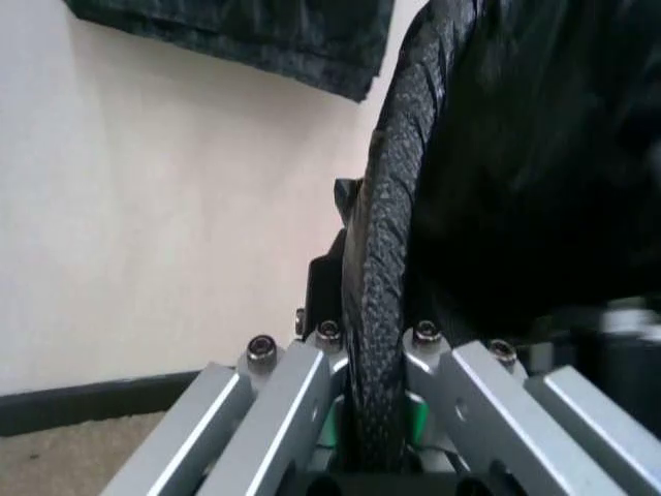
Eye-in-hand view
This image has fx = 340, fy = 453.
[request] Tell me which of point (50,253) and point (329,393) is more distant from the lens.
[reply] point (50,253)
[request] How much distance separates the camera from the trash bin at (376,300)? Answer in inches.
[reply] 3.5 inches
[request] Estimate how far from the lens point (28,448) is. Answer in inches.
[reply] 17.2 inches
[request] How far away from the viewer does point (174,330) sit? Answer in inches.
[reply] 18.9 inches
